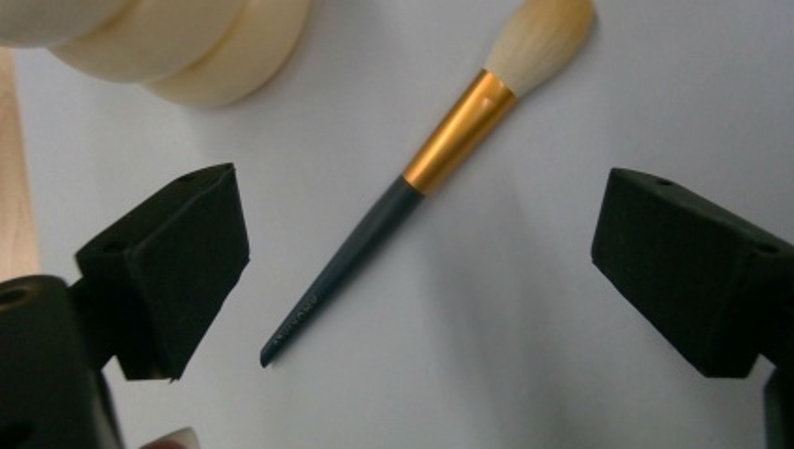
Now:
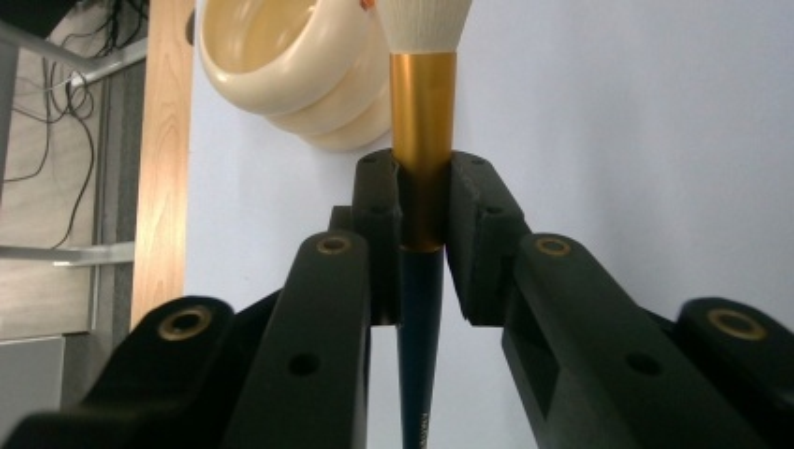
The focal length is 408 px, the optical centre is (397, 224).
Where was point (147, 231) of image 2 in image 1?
[5, 255]
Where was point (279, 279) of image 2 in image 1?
hidden
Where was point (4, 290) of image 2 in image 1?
out of view
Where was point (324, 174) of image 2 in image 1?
[207, 146]
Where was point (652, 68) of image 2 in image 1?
out of view
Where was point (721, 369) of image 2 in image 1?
on the gripper
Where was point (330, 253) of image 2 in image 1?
on the gripper
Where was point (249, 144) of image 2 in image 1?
[101, 117]
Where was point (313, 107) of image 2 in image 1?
[120, 23]
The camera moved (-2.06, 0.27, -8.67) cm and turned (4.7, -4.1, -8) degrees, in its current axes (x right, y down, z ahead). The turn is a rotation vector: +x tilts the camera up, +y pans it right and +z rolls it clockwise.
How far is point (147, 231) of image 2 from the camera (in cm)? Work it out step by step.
In image 1: (5, 255)
Lens distortion: small
Corrected for the turn = (5, 255) rotated by (-4.7, 4.1, 8) degrees = (53, 236)
Parallax in x = 53 - 147 = -94 px
Pixels from centre = 53 - 397 = -344 px
Depth = (focal length × move right - pixels from centre × move ahead) / parallax = (408 × (-2.06) - (-344) × (-8.67)) / (-94) = (-840.48 - 2982.48) / (-94) = -3822.96 / (-94) = 40.7 cm
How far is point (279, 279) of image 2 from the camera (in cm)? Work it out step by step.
In image 1: hidden, so can't triangulate
Depth by eye ≈ 29.5 cm
